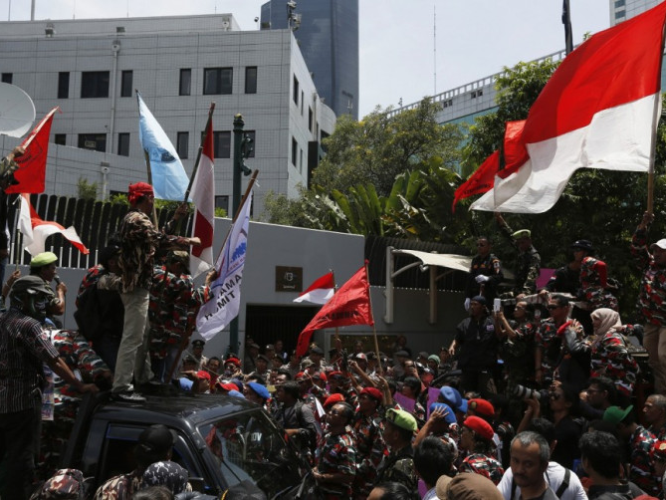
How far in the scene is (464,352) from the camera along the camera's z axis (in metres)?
8.88

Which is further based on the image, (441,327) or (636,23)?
(441,327)

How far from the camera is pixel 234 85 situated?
35.8 metres

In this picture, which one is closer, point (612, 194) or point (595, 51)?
point (595, 51)

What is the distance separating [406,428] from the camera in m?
5.48

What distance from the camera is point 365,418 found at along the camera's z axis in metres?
6.50

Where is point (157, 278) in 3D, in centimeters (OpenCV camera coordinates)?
(-160, 26, 656)

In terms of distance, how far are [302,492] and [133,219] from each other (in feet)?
7.75

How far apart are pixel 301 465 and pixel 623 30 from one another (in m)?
5.49

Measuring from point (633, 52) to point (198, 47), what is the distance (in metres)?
31.2

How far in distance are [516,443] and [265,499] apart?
1587mm

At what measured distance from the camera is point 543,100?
8.00 m

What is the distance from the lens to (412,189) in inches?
833

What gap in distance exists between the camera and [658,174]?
1555cm

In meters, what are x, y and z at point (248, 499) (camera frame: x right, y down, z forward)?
(-0.45, 1.32, 3.80)

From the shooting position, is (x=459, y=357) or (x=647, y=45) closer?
(x=647, y=45)

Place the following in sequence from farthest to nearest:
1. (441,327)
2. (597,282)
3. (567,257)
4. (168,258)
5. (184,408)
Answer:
(441,327) → (567,257) → (597,282) → (168,258) → (184,408)

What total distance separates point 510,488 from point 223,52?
112ft

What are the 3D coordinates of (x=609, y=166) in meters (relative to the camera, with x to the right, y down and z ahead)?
(2.68, -0.80, 7.01)

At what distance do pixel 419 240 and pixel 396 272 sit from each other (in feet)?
8.44

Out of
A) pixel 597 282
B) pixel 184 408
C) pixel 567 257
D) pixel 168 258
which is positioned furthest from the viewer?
pixel 567 257

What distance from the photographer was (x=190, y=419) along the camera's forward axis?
4.62 meters

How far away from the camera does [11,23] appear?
39.5 metres
